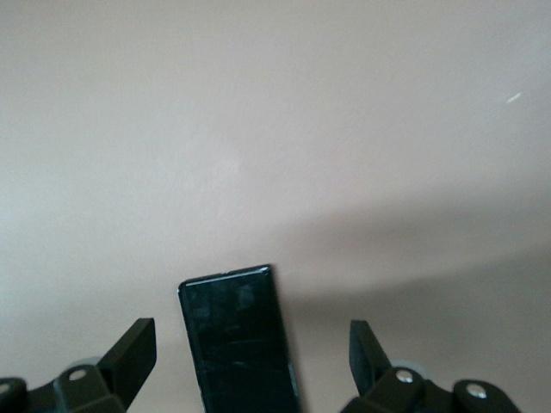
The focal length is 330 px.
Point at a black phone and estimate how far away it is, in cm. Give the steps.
Pixel: (230, 309)
Opposite edges: (193, 356), (285, 337)
Size in the image = √((285 − 193)² + (356 − 337)²) = 94 px
Actual size ≈ 7.1 cm
Distance from the camera = focal length × actual size ÷ size in the image = 330 × 7.1 ÷ 94 = 24.9 cm
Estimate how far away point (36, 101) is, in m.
0.263
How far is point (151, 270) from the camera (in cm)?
25.6
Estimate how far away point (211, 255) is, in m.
0.250
